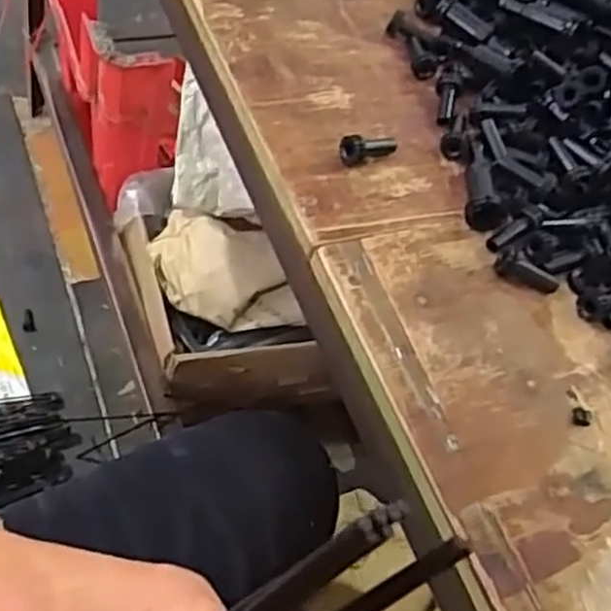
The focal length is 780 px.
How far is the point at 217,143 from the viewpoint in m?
0.825

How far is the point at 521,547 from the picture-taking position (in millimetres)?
388

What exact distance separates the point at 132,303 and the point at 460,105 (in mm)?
618

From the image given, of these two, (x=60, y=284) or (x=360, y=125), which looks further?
(x=60, y=284)

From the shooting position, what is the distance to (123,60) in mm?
831

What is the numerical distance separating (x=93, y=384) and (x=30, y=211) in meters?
0.342

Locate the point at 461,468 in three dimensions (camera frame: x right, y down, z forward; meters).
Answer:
(0.078, 0.081, 0.403)

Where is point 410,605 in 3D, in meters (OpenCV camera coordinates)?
(0.135, 0.390, 1.049)

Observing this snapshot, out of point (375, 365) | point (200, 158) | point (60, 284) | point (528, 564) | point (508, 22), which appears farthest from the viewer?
point (60, 284)

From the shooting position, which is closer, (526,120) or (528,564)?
(528,564)

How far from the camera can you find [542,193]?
0.500 metres

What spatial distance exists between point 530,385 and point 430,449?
76 millimetres

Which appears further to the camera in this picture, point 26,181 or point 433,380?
point 26,181

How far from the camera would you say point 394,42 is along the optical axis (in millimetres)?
574

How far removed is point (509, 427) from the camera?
42.2cm

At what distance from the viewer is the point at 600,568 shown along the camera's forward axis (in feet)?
1.294

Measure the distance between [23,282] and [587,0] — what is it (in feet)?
3.083

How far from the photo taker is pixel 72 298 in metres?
1.213

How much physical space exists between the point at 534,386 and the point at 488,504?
79mm

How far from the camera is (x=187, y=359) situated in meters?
0.965

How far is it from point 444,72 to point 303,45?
0.102 m

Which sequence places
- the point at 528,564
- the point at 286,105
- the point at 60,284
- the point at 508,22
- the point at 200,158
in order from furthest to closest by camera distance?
the point at 60,284
the point at 200,158
the point at 508,22
the point at 286,105
the point at 528,564

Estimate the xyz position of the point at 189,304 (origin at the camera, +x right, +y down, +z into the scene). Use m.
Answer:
(-0.150, -0.002, 0.996)
